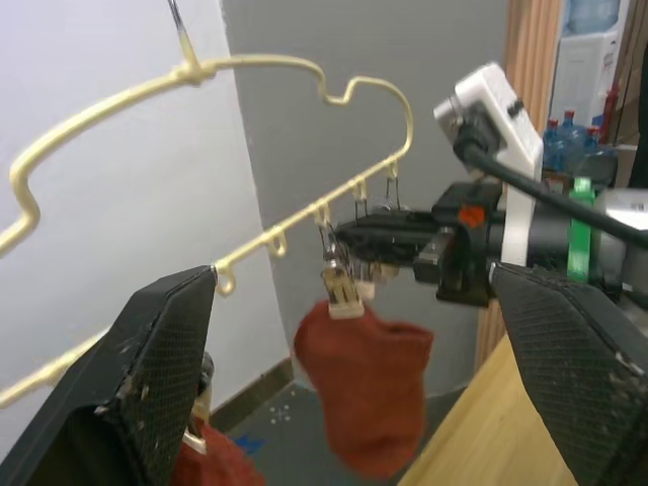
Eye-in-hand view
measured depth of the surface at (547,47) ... 402 millimetres.
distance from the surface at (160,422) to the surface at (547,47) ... 482 millimetres.
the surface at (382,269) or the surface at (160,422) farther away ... The surface at (382,269).
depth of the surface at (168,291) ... 81 millimetres.
